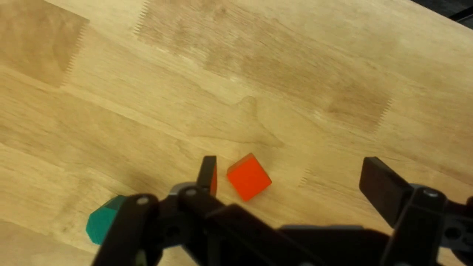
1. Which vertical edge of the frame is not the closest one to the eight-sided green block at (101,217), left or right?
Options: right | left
right
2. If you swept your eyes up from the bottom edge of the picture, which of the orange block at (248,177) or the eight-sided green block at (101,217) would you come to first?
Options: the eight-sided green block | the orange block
the eight-sided green block
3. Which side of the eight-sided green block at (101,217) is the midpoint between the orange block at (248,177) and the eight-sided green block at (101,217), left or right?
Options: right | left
right
